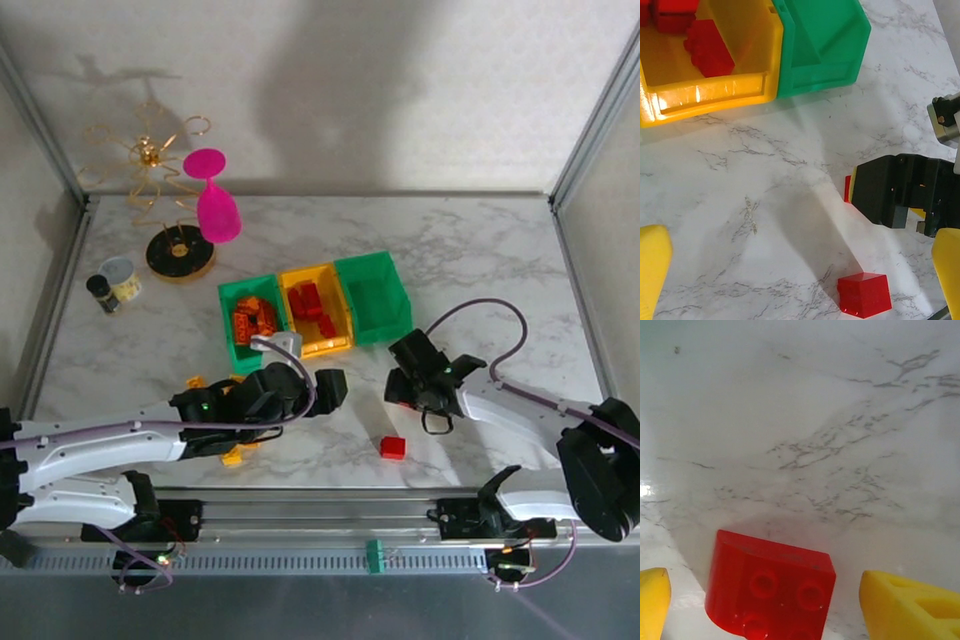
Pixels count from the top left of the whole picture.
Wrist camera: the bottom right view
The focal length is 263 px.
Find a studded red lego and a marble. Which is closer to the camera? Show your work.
Studded red lego: pixel (771, 576), depth ~ 9.1 cm
Marble: pixel (641, 489), depth ~ 11.4 cm
Comparison: 9.1 < 11.4
Closer: studded red lego
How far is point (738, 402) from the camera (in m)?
0.105
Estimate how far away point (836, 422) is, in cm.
10.2
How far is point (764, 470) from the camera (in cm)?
10.7
